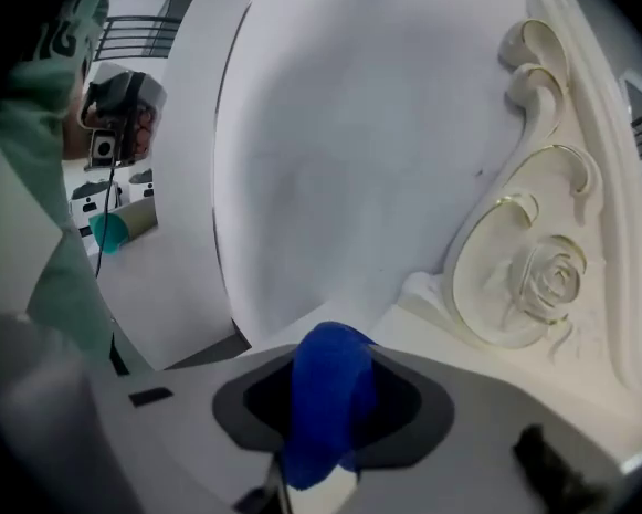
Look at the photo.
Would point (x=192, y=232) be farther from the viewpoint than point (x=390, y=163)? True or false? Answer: True
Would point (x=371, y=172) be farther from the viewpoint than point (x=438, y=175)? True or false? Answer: True
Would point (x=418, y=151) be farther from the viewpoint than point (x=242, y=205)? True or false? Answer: False
